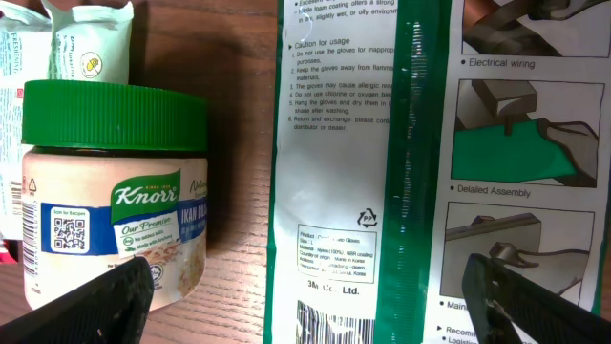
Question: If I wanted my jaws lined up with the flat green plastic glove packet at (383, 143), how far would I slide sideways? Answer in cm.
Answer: Right 3.3 centimeters.

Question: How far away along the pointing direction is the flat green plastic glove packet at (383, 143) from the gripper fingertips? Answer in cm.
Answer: 4.8 centimeters.

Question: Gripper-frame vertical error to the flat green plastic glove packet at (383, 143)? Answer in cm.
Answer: Up 2.9 centimeters.

